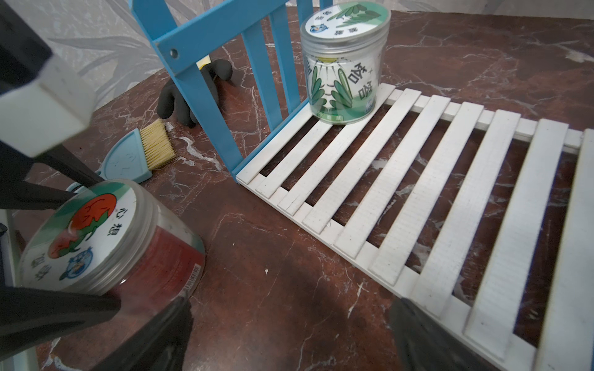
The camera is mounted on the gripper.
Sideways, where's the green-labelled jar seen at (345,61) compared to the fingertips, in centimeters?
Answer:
Right by 4.9 centimeters
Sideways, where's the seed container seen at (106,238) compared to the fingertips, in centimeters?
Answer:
Left by 11.7 centimeters
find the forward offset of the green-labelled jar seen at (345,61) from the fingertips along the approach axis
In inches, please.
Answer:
About 6.2 inches
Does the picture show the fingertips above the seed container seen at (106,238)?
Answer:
No
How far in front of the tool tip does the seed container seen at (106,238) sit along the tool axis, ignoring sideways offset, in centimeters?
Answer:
About 4.1 centimeters
